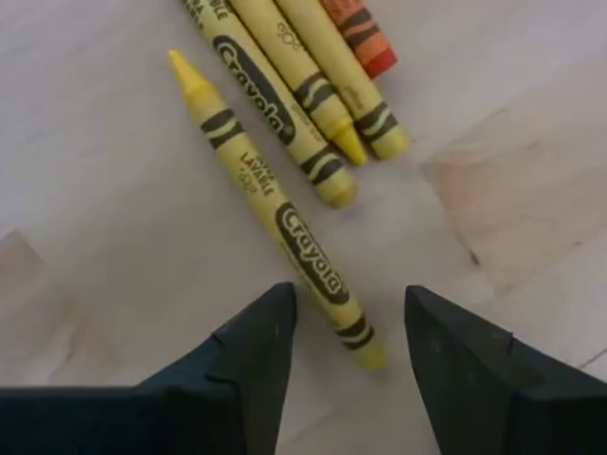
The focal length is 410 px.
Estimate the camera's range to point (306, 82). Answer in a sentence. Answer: The depth is 3.7 inches.
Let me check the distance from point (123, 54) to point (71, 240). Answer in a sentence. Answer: The distance is about 1.8 inches.
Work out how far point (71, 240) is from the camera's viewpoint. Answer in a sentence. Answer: That's 3.9 inches.
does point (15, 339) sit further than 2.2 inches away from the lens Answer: yes
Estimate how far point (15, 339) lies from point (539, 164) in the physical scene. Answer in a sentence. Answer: It's about 5.6 inches.
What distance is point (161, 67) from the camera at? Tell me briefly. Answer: 3.8 inches, roughly.
